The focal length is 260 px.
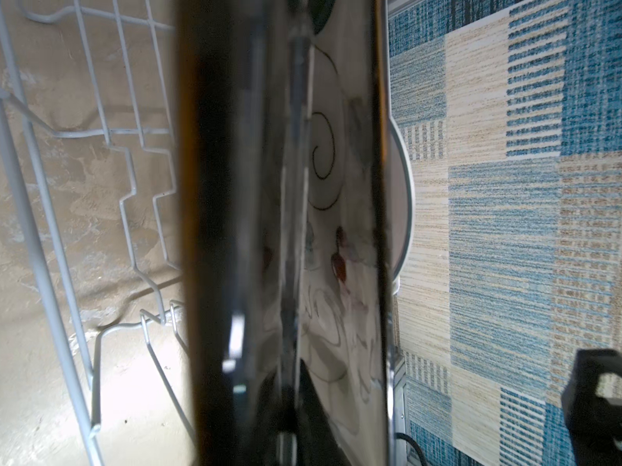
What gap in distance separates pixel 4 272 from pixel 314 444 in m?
0.232

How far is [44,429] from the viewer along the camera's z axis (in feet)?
0.578

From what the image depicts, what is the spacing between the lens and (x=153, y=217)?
0.740 ft

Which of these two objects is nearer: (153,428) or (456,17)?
(153,428)

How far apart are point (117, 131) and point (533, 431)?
808 mm

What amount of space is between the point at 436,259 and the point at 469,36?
0.383 metres

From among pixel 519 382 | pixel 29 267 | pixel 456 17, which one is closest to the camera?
pixel 29 267

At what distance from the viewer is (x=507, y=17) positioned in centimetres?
44.3

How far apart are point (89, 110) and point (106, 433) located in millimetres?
257

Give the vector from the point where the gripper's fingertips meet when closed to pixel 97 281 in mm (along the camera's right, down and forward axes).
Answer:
(-165, -10, 100)

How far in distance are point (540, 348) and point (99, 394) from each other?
0.660m

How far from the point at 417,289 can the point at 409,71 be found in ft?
1.428

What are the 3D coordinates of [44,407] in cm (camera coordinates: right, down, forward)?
(-20.3, 12.6, 17.6)

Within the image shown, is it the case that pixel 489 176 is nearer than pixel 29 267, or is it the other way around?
pixel 29 267

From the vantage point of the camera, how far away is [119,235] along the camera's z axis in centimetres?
20.6

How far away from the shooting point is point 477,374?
0.604 meters

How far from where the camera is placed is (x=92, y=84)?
0.183m

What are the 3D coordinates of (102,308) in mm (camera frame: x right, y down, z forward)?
(-177, 60, 200)

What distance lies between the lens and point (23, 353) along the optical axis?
0.164 m

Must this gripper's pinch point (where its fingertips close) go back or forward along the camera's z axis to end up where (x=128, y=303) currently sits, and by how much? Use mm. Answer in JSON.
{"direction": "forward", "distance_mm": 119}

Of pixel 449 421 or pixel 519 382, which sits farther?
pixel 449 421

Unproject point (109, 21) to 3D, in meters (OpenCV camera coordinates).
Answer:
(-0.164, -0.162, 0.188)

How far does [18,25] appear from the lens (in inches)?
5.86

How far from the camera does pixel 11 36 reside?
14.7 centimetres

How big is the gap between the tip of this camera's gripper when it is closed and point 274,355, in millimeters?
22

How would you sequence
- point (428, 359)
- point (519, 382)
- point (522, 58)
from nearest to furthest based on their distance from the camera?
point (522, 58) < point (519, 382) < point (428, 359)

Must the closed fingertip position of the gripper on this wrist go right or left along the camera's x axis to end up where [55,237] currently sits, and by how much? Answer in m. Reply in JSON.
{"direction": "left", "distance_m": 0.180}
